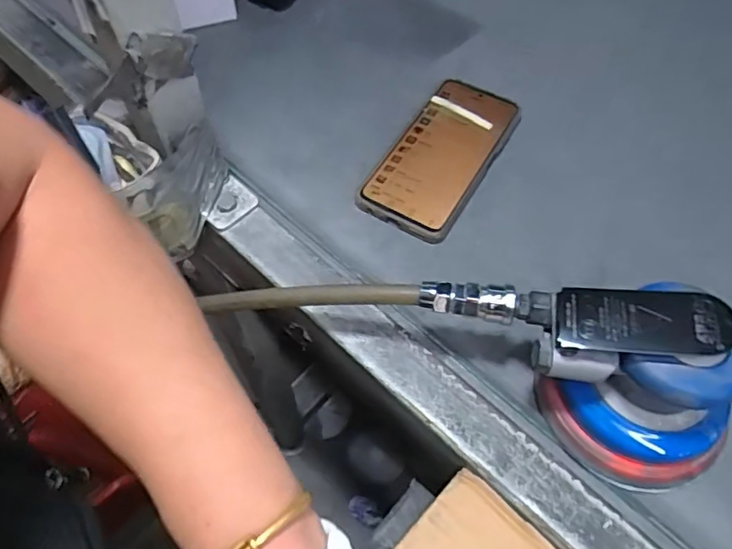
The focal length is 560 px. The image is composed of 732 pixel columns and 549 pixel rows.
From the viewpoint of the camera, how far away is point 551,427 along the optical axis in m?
0.356

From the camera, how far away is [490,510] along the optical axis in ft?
1.104

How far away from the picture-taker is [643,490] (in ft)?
1.114

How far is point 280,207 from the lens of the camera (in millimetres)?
442

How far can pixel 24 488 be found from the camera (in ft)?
1.062

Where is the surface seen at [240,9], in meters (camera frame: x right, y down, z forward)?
(-0.133, -0.279, 0.585)

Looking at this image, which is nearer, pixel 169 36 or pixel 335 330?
pixel 169 36

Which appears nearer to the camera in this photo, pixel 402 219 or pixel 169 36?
pixel 169 36

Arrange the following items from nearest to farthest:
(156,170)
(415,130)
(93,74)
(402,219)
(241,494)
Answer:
(241,494) < (156,170) < (402,219) < (415,130) < (93,74)

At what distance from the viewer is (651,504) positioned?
337 mm

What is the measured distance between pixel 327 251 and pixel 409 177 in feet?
0.301

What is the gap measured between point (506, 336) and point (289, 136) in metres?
0.254

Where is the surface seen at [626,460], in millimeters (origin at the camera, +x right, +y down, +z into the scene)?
(155, 110, 337)

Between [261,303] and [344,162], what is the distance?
160 millimetres

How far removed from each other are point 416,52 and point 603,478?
1.311 ft

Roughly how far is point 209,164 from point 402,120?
17.5 cm

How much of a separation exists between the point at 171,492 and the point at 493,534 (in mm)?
195

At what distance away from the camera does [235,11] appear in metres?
0.569

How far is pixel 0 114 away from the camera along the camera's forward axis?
0.764 feet

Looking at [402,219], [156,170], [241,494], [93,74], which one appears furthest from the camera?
[93,74]

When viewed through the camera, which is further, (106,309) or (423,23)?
(423,23)

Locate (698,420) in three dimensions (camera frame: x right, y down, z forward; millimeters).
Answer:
(190, 83, 325)

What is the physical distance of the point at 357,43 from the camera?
555mm
